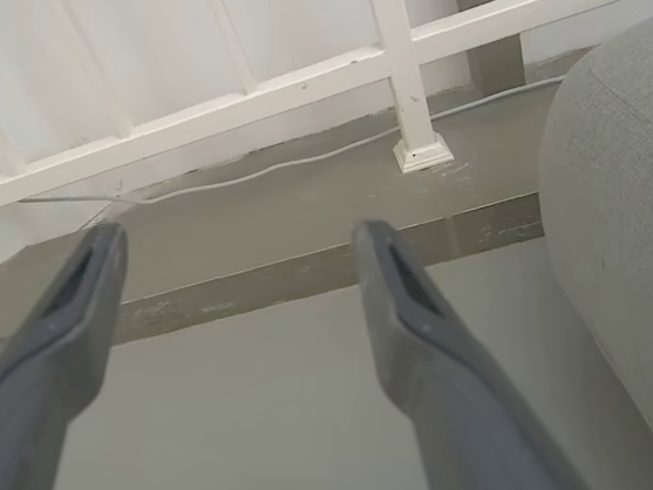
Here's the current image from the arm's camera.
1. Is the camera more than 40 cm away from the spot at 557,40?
yes
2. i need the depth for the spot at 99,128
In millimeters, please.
The camera is 1032 mm from the spot at 99,128.
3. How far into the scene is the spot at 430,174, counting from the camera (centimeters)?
Estimated at 83.9 cm.
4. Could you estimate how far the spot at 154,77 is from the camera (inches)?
Looks like 39.0 in.
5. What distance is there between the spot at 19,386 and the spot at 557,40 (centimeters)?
Roughly 104.6 cm.
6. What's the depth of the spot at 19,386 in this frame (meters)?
Roughly 0.069 m.
